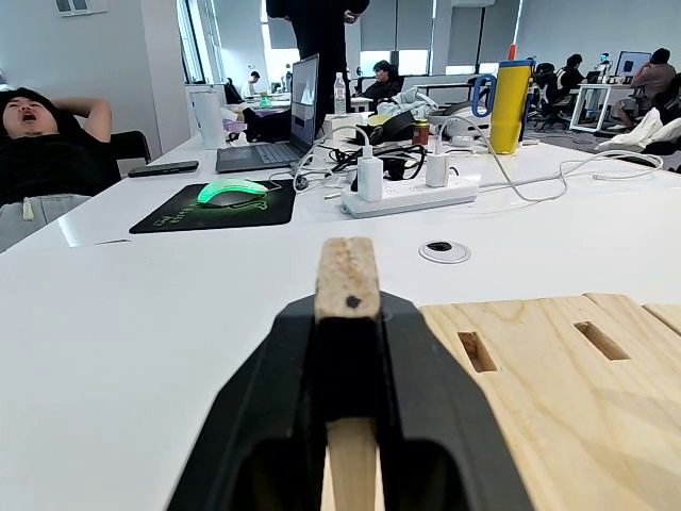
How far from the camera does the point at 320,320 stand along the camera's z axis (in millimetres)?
66

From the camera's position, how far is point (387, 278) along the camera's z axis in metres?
0.335

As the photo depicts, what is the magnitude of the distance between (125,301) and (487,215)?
467 mm

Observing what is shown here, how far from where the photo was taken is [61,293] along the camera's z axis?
334 millimetres

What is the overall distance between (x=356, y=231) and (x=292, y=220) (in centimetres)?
11.8

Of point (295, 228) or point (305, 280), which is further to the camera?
point (295, 228)

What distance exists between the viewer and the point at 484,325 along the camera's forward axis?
0.230m

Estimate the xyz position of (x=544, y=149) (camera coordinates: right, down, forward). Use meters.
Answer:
(0.535, -0.353, 0.880)

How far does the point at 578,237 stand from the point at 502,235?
8.8 cm

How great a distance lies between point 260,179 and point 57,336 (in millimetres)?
527

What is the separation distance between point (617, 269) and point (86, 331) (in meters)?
0.508

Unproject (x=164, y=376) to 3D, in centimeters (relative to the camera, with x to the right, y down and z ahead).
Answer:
(-13.2, 7.0, 23.3)

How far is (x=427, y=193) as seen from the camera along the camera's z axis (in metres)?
0.515

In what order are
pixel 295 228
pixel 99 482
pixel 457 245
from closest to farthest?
pixel 99 482 → pixel 457 245 → pixel 295 228

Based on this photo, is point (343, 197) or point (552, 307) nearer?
point (552, 307)

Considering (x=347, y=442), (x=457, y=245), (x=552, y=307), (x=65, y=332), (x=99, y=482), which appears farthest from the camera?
(x=457, y=245)

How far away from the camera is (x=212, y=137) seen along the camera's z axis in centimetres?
108.9

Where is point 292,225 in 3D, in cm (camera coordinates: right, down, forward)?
(-8.3, -8.1, 48.0)

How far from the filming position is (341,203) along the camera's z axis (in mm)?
565

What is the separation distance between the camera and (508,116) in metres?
0.804

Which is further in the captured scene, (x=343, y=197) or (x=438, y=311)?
(x=343, y=197)

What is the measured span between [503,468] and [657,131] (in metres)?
1.763

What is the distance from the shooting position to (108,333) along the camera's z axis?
27.5 cm
